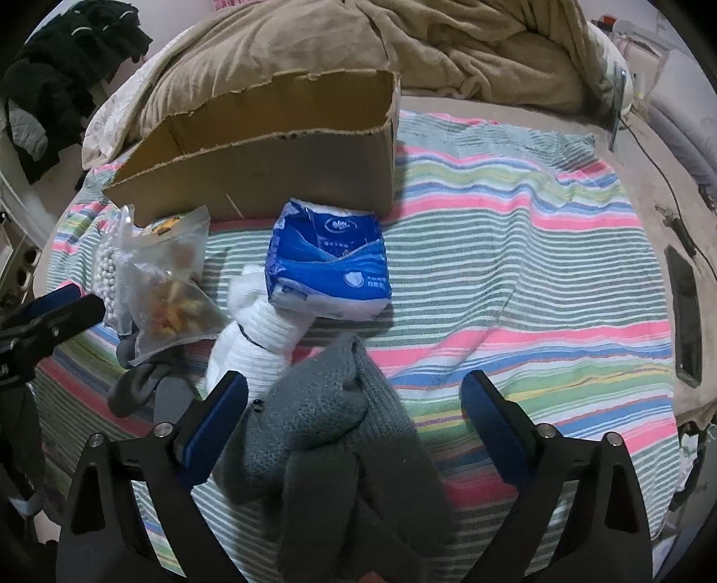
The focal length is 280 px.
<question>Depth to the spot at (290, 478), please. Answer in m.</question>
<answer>Maybe 0.084 m.</answer>
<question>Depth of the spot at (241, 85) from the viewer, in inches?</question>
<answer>I'd estimate 14.2 in.</answer>
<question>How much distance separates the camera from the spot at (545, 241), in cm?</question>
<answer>Looks like 16.2 cm.</answer>
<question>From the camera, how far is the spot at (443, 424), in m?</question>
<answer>0.106 m or so.</answer>
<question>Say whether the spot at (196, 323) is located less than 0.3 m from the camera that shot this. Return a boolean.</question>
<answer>True</answer>
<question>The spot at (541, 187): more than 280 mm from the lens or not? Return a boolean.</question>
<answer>False</answer>
